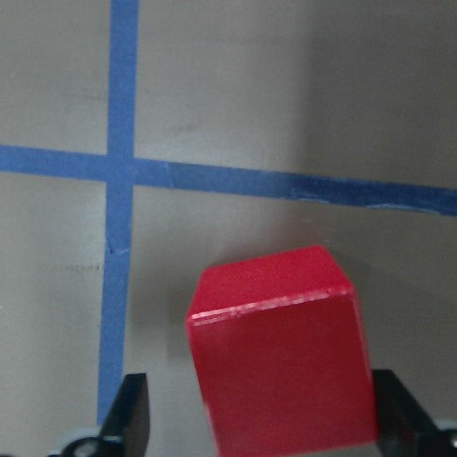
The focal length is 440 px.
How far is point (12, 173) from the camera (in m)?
0.169
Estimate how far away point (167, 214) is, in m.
0.169
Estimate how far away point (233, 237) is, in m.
0.170
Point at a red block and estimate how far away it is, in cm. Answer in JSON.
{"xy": [274, 330], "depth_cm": 12.3}
